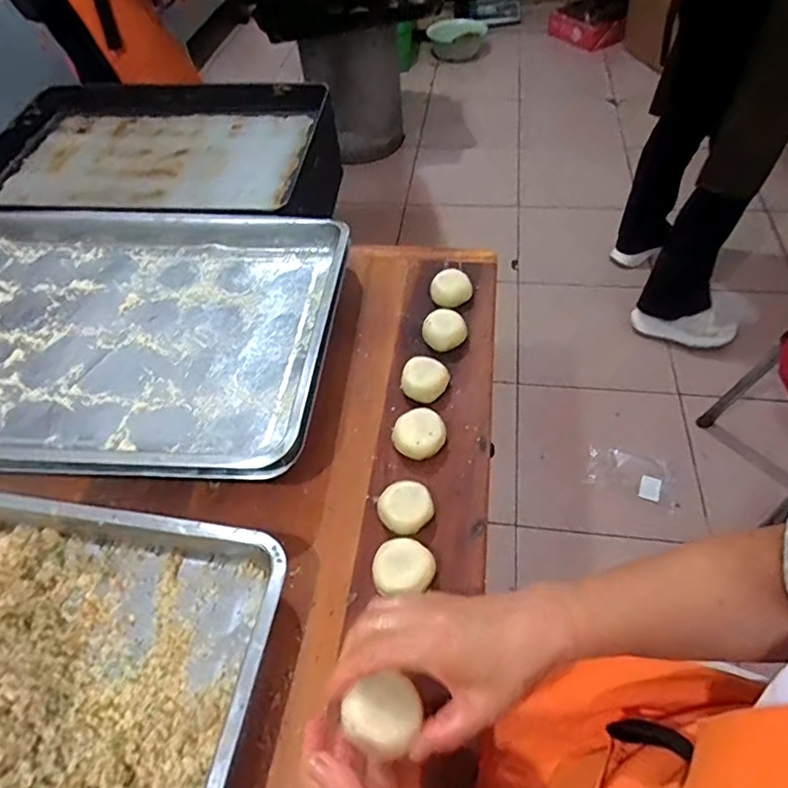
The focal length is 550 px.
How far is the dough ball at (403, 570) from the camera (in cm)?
49.7
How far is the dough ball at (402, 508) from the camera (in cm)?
52.6
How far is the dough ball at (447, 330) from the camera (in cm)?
65.7
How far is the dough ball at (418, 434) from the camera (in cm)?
57.9
